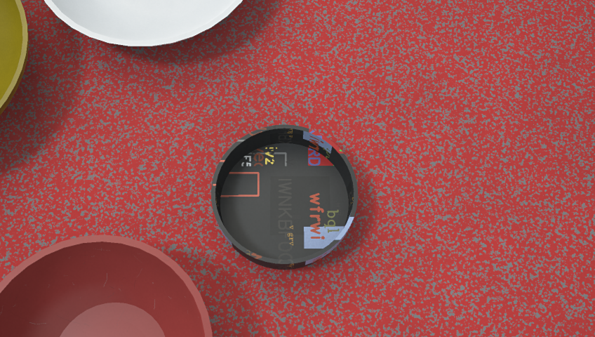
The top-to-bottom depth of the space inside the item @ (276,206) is 0.6 inches.
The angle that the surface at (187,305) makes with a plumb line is 26 degrees.
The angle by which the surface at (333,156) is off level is 87 degrees.
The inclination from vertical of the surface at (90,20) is 46 degrees.
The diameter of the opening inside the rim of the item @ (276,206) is 2.5 inches.
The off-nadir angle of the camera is 21 degrees.
